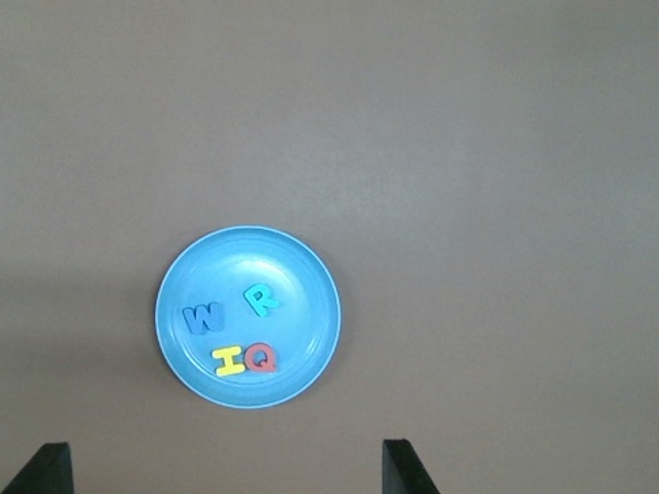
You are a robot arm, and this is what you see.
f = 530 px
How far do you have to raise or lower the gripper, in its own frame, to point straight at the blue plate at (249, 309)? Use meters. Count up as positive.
-0.047
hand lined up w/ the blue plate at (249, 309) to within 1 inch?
no
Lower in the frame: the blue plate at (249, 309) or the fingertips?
the fingertips
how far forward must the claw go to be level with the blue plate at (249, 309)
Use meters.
0.416
